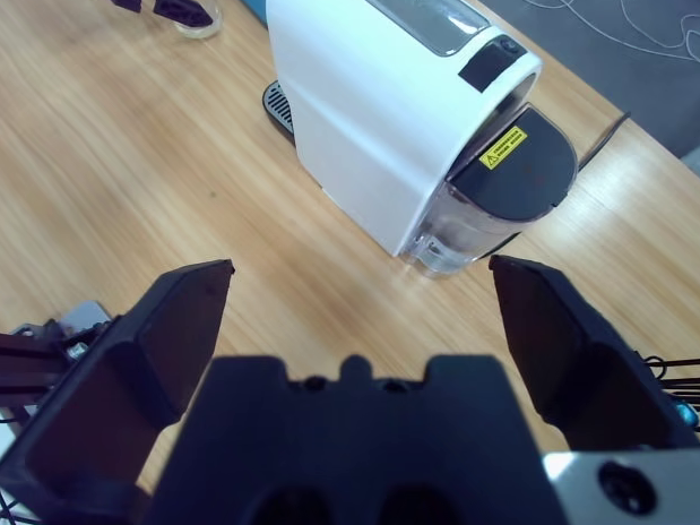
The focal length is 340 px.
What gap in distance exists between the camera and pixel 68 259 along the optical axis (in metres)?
0.377

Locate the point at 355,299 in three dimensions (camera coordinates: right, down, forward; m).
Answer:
(0.006, 0.042, 0.381)

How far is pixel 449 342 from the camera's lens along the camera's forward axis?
37.1cm

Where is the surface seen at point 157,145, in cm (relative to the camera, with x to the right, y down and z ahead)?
(-23.8, -14.5, 42.9)

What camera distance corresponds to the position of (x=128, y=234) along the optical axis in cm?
39.0

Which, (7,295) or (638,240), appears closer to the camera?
(7,295)

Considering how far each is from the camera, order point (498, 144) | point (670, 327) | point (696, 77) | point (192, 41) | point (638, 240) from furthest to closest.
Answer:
point (696, 77) > point (192, 41) > point (638, 240) > point (670, 327) > point (498, 144)

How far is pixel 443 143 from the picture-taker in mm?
226

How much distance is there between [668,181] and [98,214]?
0.745 m

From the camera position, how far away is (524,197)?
0.241m

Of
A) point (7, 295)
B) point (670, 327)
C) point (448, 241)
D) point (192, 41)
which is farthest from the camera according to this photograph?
point (192, 41)

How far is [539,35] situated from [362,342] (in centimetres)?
189.0

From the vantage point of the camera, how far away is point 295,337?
36.3 centimetres

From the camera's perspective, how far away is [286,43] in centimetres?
27.5

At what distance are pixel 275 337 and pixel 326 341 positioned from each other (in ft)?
0.180

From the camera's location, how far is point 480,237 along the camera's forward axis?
0.272 metres

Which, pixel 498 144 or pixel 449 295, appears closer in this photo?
pixel 498 144

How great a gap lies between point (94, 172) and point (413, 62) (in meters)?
0.398

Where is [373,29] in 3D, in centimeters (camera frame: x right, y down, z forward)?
(1.6, -15.1, 22.5)

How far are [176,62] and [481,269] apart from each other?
48.7cm

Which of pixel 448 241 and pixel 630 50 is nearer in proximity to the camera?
pixel 448 241

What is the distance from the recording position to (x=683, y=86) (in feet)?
5.108

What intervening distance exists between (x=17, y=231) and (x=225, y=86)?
0.302 m
